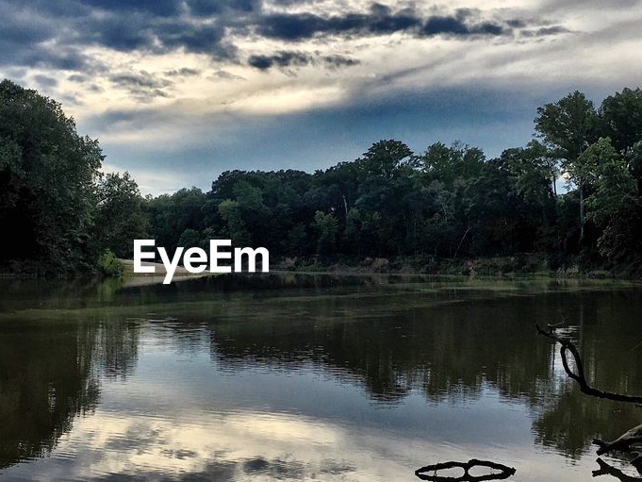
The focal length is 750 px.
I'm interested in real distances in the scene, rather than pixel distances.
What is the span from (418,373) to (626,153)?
66.5 meters

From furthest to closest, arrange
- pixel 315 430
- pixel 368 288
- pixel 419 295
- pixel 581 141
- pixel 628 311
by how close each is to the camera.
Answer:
pixel 581 141, pixel 368 288, pixel 419 295, pixel 628 311, pixel 315 430

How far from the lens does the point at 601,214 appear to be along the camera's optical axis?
65270 mm

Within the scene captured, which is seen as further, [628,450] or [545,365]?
[545,365]

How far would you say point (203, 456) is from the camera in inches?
343

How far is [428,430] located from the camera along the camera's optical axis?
10.4 meters

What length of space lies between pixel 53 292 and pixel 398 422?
3205 cm

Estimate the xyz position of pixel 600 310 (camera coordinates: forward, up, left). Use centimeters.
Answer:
(3043, -281, -1115)

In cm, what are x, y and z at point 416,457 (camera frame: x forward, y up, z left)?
(901, -260, -114)

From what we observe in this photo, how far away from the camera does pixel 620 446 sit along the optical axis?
349 inches

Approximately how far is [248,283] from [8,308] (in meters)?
30.1

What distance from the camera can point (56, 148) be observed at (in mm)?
57477

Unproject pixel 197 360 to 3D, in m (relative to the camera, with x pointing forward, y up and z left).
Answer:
(16.33, -2.65, 2.74)

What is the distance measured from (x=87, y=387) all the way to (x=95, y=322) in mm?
11633

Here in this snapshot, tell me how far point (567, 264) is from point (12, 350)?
67748 mm

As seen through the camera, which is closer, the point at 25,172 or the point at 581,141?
the point at 25,172

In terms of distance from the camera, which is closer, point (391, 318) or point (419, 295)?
point (391, 318)

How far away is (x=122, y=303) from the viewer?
33.3m

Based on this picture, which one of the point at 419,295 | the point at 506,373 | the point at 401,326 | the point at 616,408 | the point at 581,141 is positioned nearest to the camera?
the point at 616,408

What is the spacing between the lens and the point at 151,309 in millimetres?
30168

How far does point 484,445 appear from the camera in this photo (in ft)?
31.7

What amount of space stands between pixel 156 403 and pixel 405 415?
395 cm

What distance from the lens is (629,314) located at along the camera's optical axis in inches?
1114
